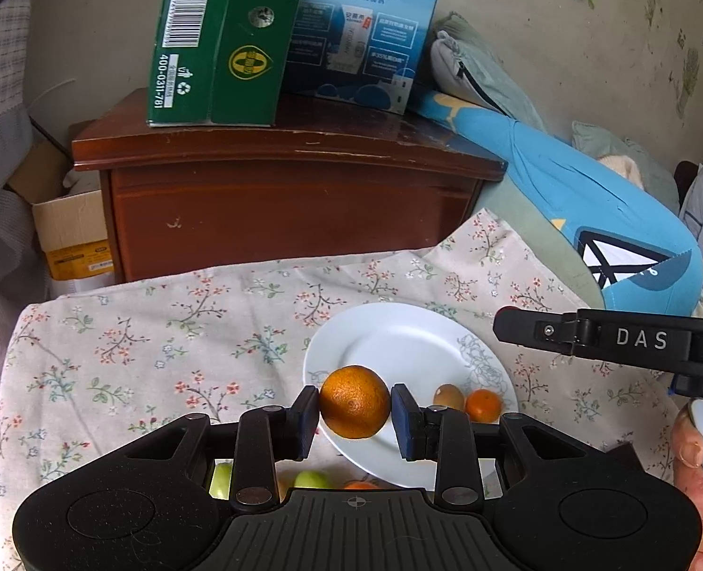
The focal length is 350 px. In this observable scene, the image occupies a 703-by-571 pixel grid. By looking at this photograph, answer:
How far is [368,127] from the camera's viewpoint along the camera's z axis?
1.210 ft

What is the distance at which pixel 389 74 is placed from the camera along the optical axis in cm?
49.4

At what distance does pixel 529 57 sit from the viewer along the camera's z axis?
746 millimetres

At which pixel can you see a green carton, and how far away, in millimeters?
(216, 54), 226 millimeters

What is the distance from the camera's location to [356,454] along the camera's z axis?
0.234m

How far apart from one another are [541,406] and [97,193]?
59.6 cm

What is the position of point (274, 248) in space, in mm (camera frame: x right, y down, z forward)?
(-87, -43, 389)

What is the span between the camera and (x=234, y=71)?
0.793 ft

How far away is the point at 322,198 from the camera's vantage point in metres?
0.371

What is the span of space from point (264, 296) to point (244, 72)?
0.219 metres

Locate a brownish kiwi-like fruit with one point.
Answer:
(448,396)

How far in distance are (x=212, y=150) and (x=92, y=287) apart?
331 millimetres

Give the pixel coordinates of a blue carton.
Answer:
(362, 44)

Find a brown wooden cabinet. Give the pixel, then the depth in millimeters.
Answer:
[286, 200], 356 millimeters

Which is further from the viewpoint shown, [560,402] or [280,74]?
[560,402]

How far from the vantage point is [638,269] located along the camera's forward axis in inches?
10.79

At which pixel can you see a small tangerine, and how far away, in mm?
(484,406), 275 mm

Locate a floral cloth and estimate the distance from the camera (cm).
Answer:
(145,341), 28.4 cm

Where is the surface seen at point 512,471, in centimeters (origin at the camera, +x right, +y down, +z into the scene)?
(4.0, 4.6, 7.2)

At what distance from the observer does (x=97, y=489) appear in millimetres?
49

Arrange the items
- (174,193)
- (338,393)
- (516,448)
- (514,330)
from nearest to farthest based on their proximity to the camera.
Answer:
1. (516,448)
2. (338,393)
3. (514,330)
4. (174,193)

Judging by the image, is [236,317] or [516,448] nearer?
[516,448]

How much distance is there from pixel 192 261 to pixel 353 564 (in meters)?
0.361
